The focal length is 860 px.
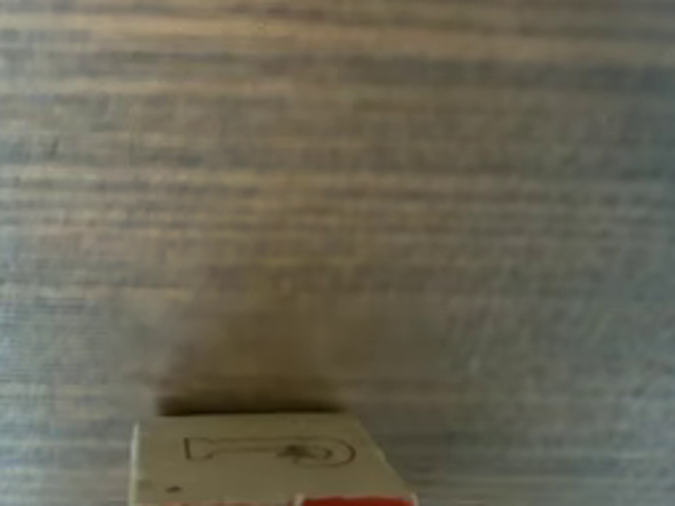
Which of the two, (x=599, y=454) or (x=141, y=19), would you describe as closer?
(x=141, y=19)

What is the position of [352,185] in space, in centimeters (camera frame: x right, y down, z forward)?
(0.2, -0.8, 10.4)

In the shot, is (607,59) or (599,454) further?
(599,454)

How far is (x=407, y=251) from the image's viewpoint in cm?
10.8

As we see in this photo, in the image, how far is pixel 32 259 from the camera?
0.105m

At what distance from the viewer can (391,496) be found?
0.086 metres

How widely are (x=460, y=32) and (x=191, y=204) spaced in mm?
37

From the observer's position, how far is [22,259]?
105 millimetres

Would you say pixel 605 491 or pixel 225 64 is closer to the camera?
pixel 225 64

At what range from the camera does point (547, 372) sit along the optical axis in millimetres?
117

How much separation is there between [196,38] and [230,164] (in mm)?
15

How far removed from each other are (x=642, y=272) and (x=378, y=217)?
0.115 feet

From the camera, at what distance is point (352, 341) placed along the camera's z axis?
113mm

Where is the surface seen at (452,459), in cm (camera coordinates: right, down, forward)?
(1.6, 2.9, 12.1)

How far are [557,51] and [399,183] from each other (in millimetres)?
23

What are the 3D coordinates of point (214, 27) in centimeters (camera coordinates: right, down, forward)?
(-1.4, -2.5, 9.6)

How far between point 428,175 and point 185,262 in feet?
0.104

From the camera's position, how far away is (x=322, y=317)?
0.111 metres

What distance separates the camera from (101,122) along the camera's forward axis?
0.325 ft

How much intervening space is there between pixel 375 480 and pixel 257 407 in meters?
0.030

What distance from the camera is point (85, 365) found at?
111 millimetres
